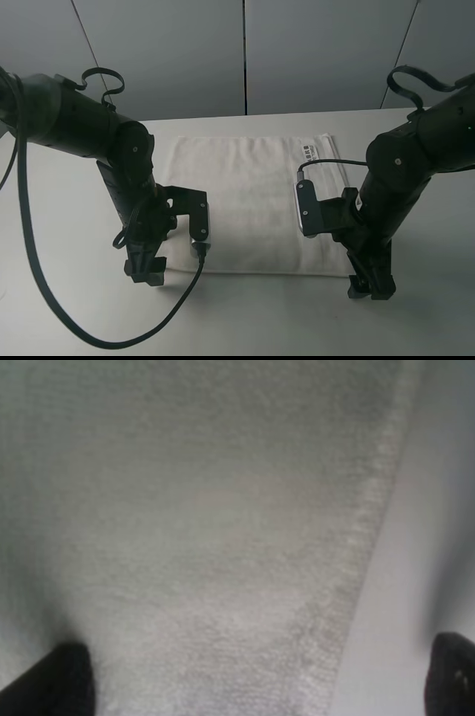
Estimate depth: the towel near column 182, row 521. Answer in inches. 4
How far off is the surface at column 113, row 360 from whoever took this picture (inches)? 4
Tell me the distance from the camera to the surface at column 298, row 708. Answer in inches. 5
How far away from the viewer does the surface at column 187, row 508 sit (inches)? 4
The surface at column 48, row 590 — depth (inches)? 4
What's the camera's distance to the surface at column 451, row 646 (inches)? 4
